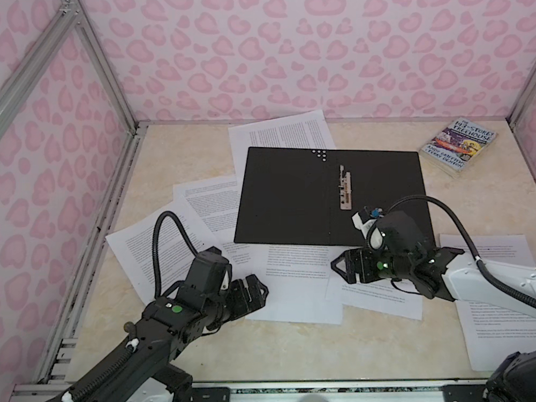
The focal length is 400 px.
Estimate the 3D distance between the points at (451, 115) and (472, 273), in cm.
77.1
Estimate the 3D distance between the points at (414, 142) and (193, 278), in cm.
76.7
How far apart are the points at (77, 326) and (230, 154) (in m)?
0.550
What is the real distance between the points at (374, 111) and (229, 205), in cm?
53.3
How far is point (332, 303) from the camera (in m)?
0.876
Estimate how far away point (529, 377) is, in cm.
59.2
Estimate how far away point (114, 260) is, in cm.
93.8
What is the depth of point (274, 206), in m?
1.032
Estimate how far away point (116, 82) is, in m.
1.145
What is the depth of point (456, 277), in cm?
61.5
